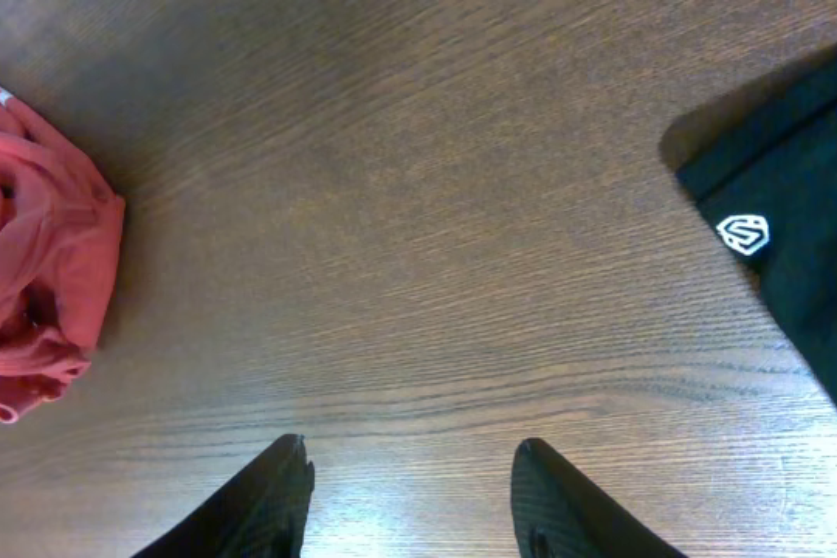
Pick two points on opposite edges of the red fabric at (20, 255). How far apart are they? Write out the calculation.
Physical span: about 21.3 cm
Edges: (20, 101), (20, 414)
Apparent span = 414 - 101 = 313 px
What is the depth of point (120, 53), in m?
0.309
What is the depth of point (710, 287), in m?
0.208
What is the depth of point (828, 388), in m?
0.197
